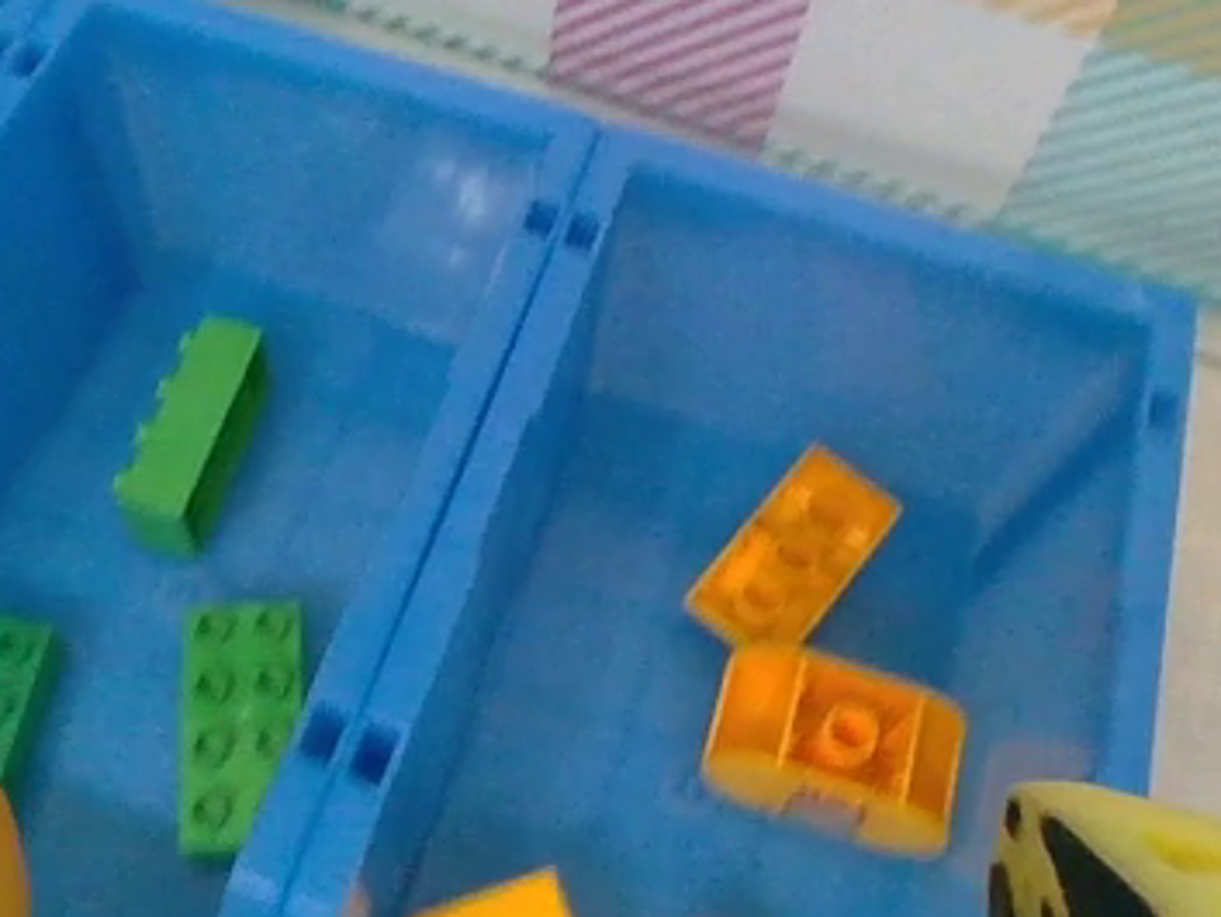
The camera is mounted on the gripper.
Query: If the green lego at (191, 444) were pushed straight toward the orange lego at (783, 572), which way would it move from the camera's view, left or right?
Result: Right
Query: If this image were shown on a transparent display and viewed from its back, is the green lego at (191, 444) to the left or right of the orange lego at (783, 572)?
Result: Right
